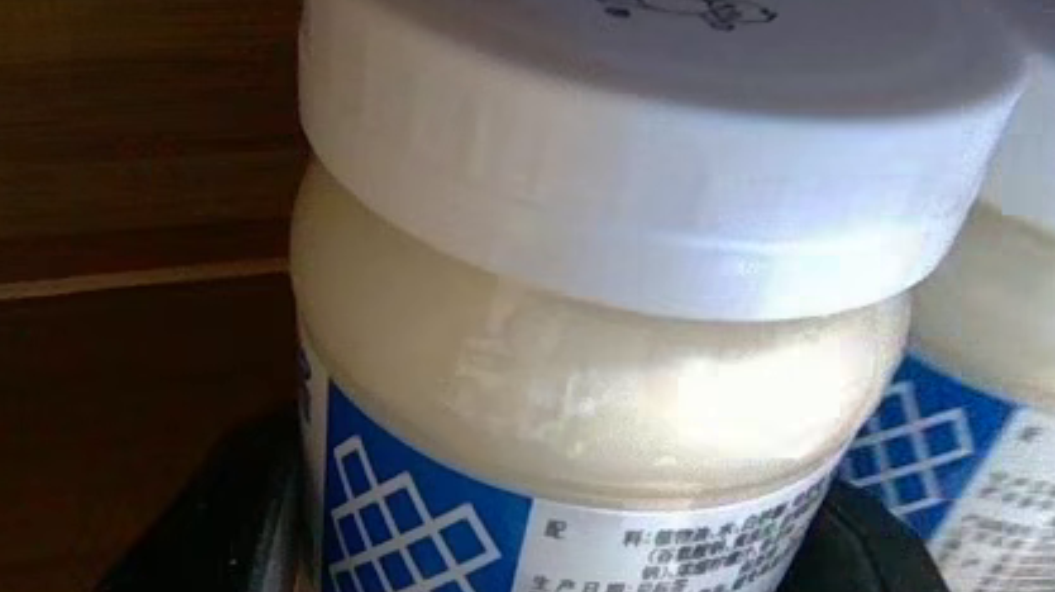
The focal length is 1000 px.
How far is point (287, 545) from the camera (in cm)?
9.4
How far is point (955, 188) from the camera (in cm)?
6.5
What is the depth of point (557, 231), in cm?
6.1
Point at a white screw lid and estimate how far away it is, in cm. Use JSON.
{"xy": [646, 92], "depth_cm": 5.6}
